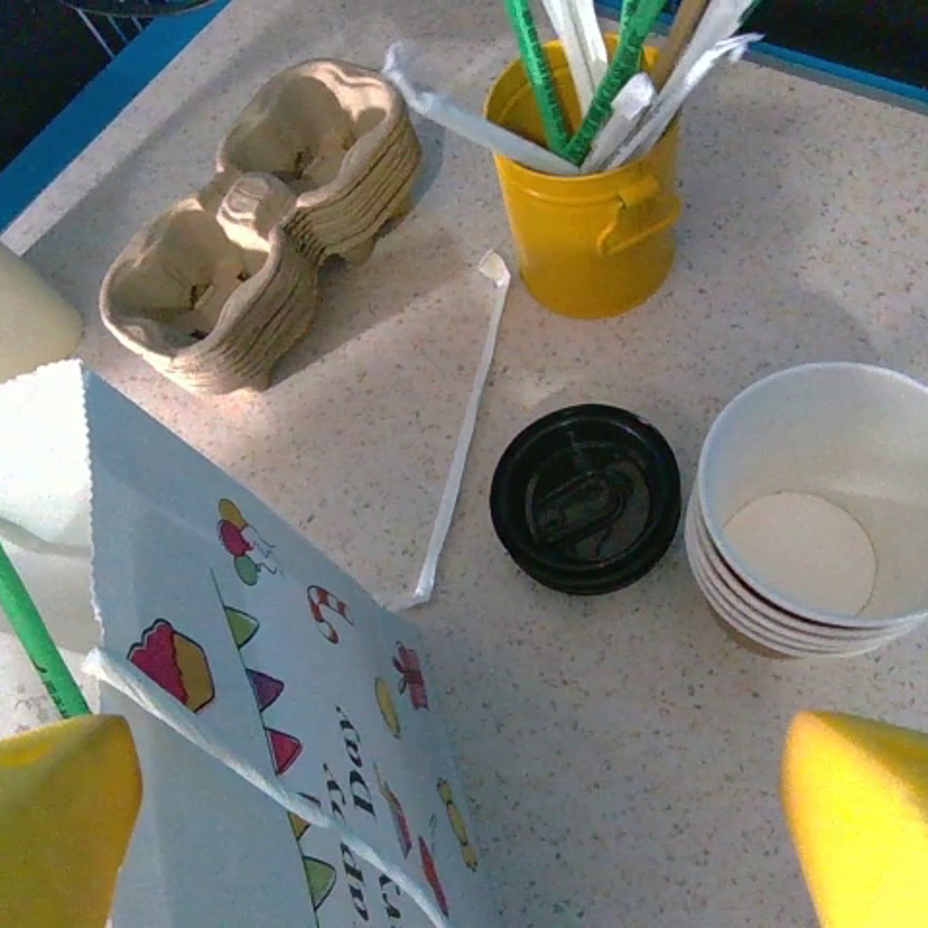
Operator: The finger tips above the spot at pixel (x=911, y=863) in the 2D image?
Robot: Yes.
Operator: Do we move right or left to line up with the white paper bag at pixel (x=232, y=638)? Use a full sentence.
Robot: To bring the tool in line with the white paper bag at pixel (x=232, y=638), nudge it left.
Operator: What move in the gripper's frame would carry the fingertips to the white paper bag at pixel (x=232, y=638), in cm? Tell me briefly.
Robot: It's 5.1 centimeters left, 4.1 centimeters down and 7.2 centimeters forward.
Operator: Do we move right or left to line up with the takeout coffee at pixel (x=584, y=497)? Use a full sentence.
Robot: To bring the tool in line with the takeout coffee at pixel (x=584, y=497), nudge it right.
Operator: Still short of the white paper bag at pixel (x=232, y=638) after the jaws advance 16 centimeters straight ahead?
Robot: No.
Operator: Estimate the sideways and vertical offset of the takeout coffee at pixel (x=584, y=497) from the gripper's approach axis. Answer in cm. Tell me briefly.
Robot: Go 6.6 centimeters right and 10.4 centimeters down.
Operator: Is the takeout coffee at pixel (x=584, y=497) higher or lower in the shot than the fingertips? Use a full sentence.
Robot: In the shot, the takeout coffee at pixel (x=584, y=497) appears higher than the fingertips.
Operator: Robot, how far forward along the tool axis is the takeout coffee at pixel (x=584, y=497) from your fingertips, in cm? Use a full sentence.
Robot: Only counting the approach direction, the takeout coffee at pixel (x=584, y=497) is forward of the fingertip plane by 26.0 centimeters.
